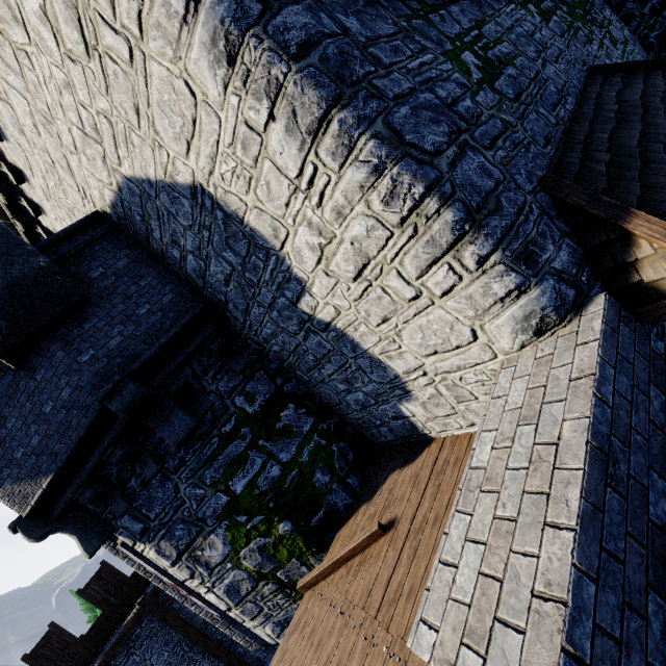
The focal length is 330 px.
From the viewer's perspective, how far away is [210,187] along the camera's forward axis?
13.0 ft

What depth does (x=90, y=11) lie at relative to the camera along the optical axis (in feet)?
10.1

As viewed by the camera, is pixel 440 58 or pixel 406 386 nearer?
pixel 440 58

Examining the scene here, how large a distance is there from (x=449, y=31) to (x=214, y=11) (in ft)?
9.13

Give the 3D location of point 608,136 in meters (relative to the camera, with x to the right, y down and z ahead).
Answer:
(3.28, -2.34, 3.97)

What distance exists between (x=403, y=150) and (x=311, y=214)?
42.0 inches

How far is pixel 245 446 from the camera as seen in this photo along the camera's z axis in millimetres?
5992

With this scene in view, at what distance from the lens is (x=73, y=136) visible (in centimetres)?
472

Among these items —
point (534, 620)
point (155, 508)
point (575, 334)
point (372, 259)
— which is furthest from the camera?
point (155, 508)

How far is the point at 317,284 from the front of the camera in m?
4.20

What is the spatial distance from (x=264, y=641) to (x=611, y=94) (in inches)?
503

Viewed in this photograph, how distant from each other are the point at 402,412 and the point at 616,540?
358 cm

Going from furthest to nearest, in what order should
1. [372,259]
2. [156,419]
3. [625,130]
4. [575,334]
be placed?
[156,419] > [625,130] > [372,259] > [575,334]

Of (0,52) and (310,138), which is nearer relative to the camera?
(310,138)

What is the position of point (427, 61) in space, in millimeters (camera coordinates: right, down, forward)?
(960, -2763, 3395)

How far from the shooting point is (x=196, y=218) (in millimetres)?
4562

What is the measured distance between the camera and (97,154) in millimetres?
4723

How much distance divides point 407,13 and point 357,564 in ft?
23.1

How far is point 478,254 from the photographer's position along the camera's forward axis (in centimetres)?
295

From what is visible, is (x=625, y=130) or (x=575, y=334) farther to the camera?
(x=625, y=130)

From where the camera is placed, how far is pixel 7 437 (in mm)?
5422

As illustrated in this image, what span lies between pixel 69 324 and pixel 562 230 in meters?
6.68

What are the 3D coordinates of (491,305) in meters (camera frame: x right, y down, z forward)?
(1.50, -0.26, 3.14)
